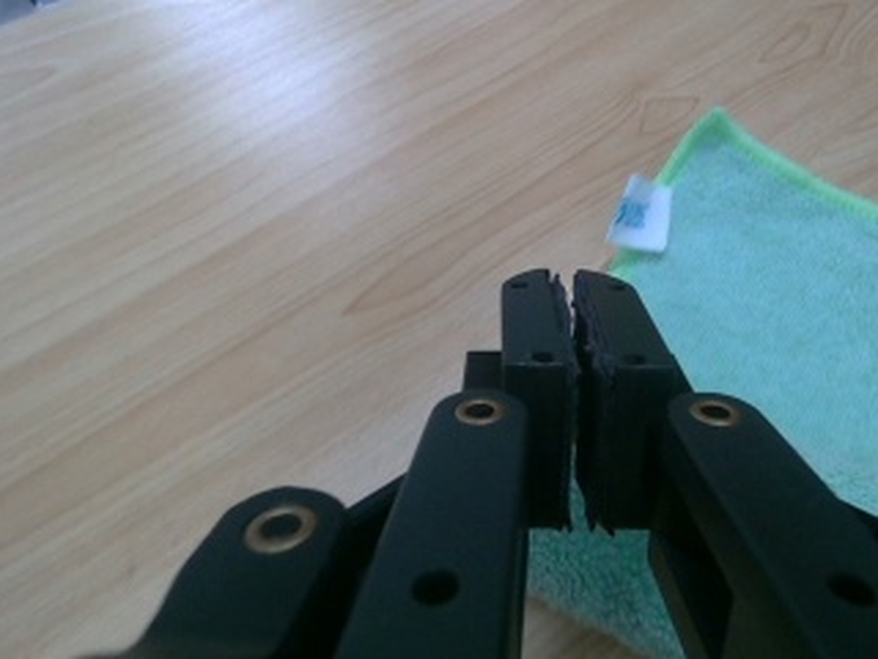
The span of the white label at (637, 232) from edge to edge is 1.8 cm.
Looking through the camera, the white label at (637, 232) is about 19.8 cm away.
